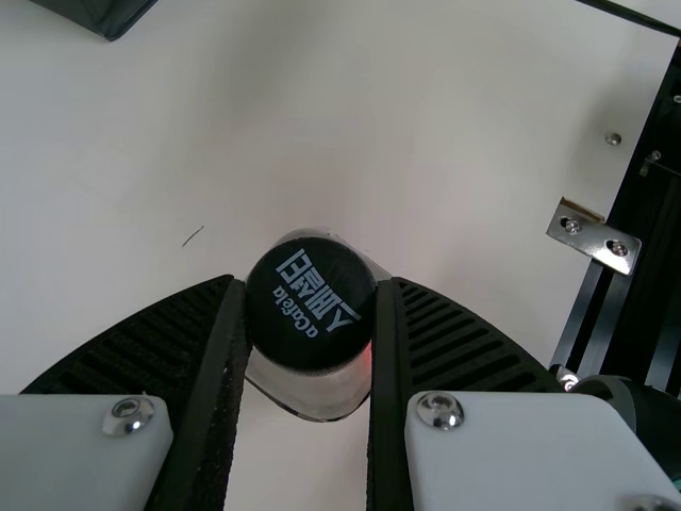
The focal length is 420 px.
Which has the larger distance to the camera, the spot at x=434, y=16 or the spot at x=389, y=447?
Answer:
the spot at x=434, y=16
Which has the larger distance to the camera, the spot at x=36, y=237 or the spot at x=354, y=94?
Answer:
the spot at x=354, y=94
I'd like the distance from the camera to the spot at x=541, y=311.
Answer:
0.311 m
the depth at the spot at x=326, y=148?
Answer:
0.352 m
From where this photo was taken, how far away is the spot at x=531, y=241?
Answer:
0.330 m
